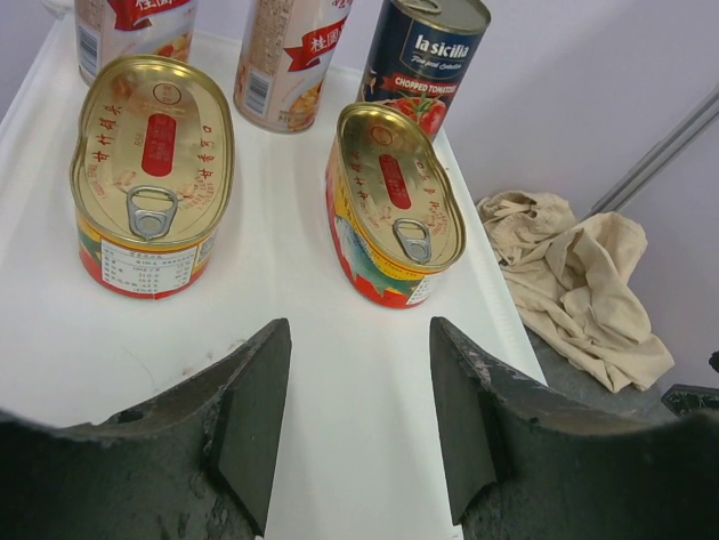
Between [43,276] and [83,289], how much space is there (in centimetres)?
1.7

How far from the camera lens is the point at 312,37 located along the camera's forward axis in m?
0.274

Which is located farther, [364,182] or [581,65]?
[581,65]

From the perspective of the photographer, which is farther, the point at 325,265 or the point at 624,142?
the point at 624,142

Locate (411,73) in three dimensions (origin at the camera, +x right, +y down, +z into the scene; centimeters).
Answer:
(3.6, -13.5, 30.4)

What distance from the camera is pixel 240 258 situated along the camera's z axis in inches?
9.80

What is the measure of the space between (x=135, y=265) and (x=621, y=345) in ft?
2.402

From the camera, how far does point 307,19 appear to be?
26.5cm

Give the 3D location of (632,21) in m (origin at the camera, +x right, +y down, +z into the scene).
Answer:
(0.360, -0.327, 0.574)

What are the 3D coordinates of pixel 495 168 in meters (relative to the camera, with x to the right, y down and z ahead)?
(0.231, -0.172, 0.751)

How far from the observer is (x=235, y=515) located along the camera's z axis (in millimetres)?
84

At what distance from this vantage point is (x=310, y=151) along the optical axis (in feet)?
1.082

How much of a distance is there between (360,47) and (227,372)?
53.1 cm

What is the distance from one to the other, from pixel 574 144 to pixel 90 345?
774 millimetres

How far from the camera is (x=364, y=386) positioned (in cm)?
22.5

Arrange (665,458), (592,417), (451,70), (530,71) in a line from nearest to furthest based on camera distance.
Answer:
(665,458) < (592,417) < (451,70) < (530,71)

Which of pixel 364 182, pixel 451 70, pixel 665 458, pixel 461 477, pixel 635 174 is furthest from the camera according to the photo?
pixel 635 174

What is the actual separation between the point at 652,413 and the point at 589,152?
0.450 m

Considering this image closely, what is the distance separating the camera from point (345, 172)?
0.848 ft

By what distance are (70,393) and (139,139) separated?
0.123 metres

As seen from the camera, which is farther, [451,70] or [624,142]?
[624,142]

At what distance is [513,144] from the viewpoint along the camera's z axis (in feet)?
2.339

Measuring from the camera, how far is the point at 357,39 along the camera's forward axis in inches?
20.91
